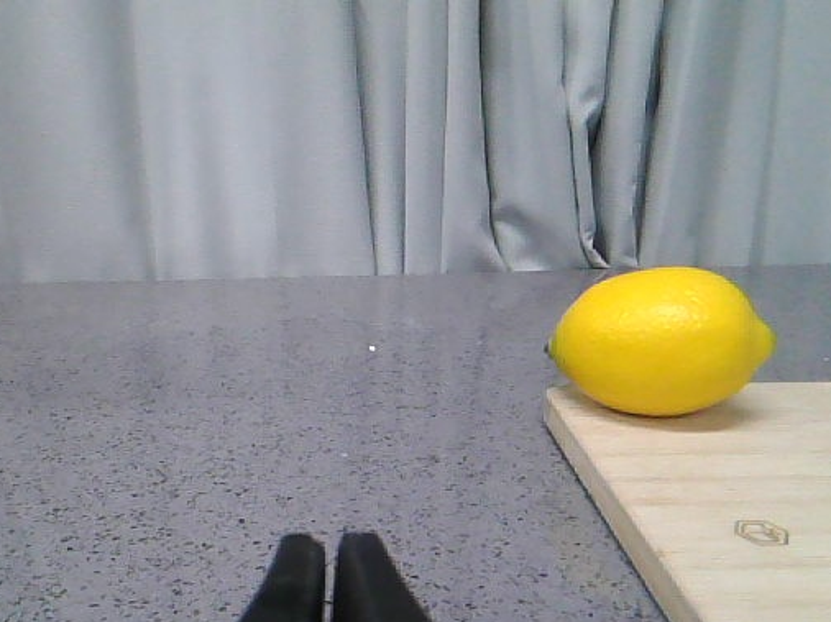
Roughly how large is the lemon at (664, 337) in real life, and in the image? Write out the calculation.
Real span ≈ 7.3 cm
Edges: (601, 401), (725, 277)
Span in the image = √((725 - 601)² + (401 - 277)²) = 175 px
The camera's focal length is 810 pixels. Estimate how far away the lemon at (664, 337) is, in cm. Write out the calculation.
Distance from the camera = focal length × real span / span in the image = 810 × 7.3 / 175 = 33.8 cm
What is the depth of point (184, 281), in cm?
69.9
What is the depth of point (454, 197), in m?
0.686
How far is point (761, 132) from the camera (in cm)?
71.0
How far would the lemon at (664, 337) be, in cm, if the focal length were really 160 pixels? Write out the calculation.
Distance from the camera = focal length × real span / span in the image = 160 × 7.3 / 175 = 6.7 cm
